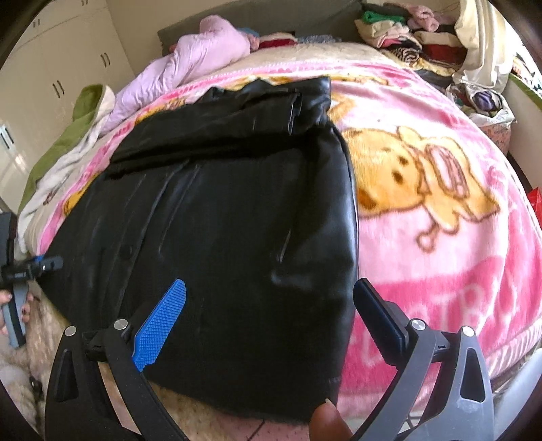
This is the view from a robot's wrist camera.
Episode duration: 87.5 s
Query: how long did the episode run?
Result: The episode ran for 87.5 s.
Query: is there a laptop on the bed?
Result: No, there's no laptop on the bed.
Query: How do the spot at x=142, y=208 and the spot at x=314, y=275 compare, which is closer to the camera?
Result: The spot at x=314, y=275
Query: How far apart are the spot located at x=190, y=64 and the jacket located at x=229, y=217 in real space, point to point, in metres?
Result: 1.058 meters
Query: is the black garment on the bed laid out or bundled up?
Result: Laid out flat
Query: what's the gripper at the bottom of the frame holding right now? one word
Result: Nothing
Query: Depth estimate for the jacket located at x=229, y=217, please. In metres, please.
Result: 0.188 meters
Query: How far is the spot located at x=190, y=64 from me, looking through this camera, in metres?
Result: 0.778 meters
